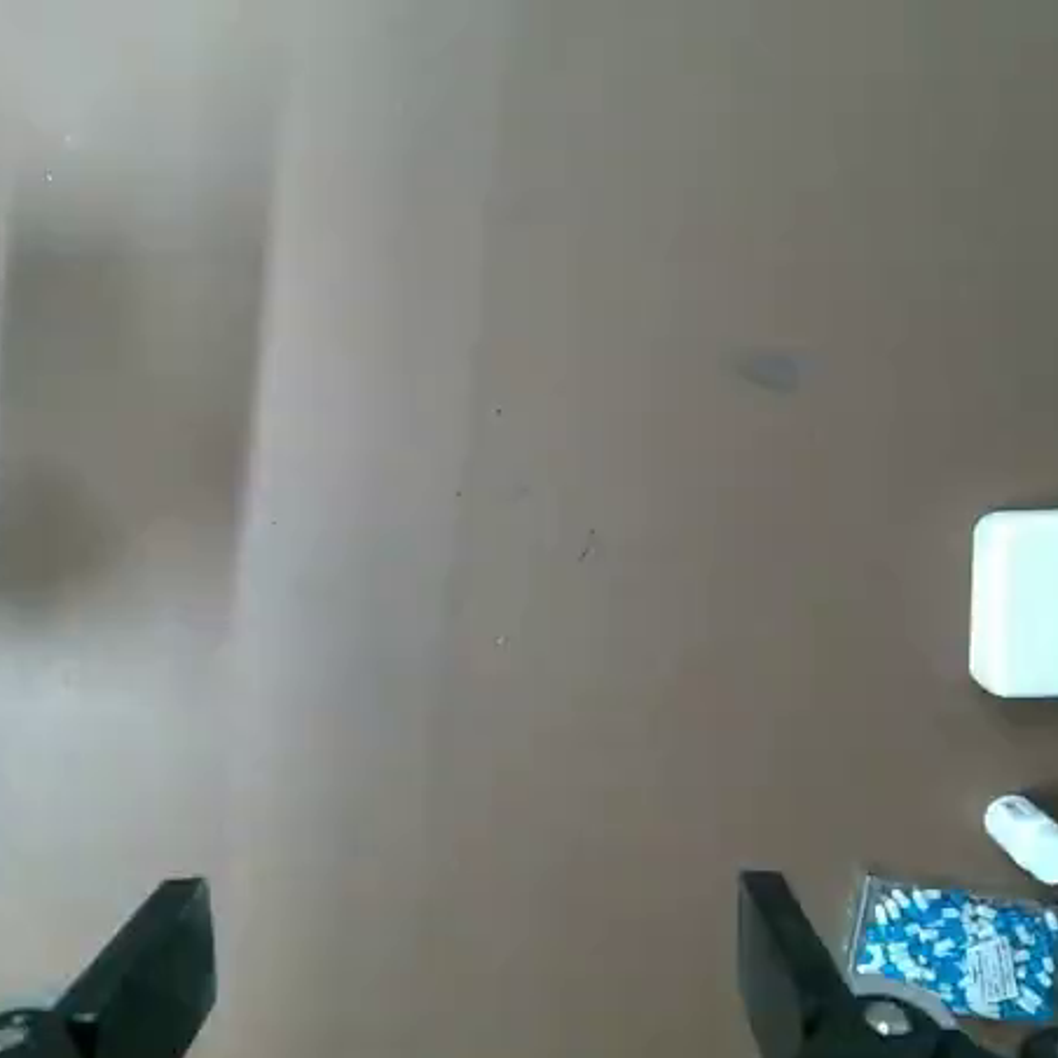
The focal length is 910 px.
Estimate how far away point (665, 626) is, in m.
0.560
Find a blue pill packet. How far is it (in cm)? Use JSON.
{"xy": [988, 953], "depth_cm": 57.3}
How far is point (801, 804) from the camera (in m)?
0.575
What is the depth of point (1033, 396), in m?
0.530
